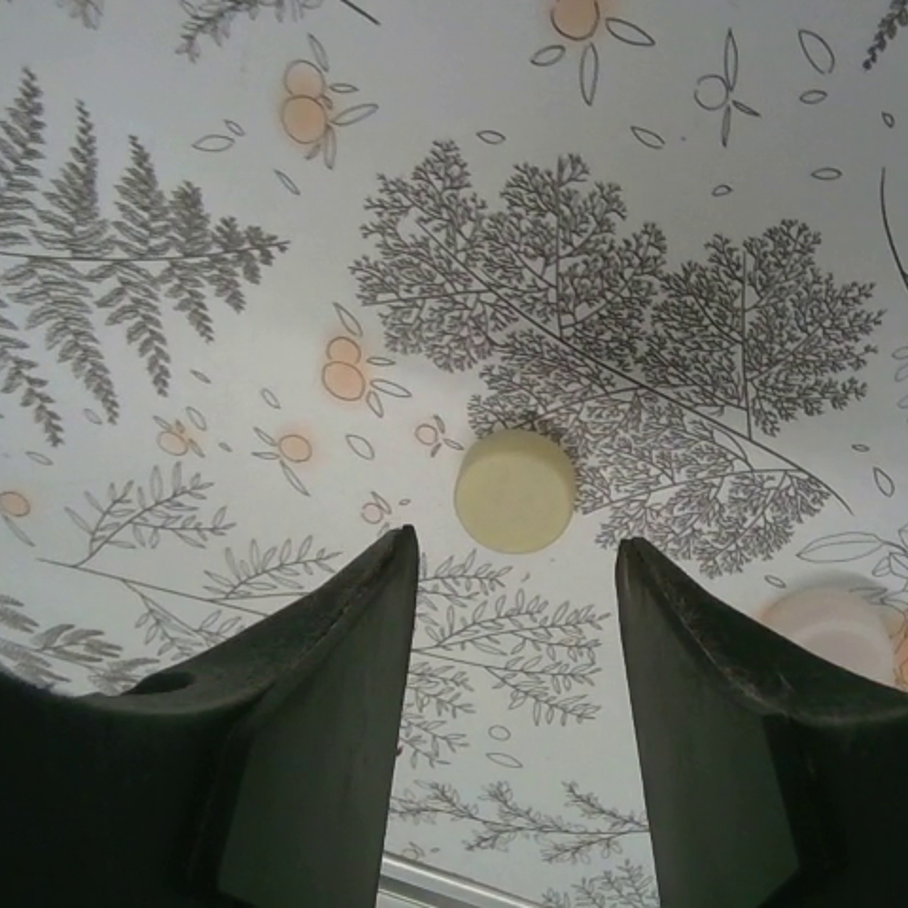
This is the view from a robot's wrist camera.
Query: Which way is the whitish cap seen at 825,615, left or right of the gripper jaws?
Result: right
Query: Along the line the hand is pointing, how far ahead of the fingertips does the whitish cap seen at 825,615 lie (millimeters)? No need to be exact. Just the number.
Result: 13
Query: Distance of the yellowish cap seen at 517,492 from the gripper fingertips (millimeters)? No need to be exact. Just the number.
Result: 31
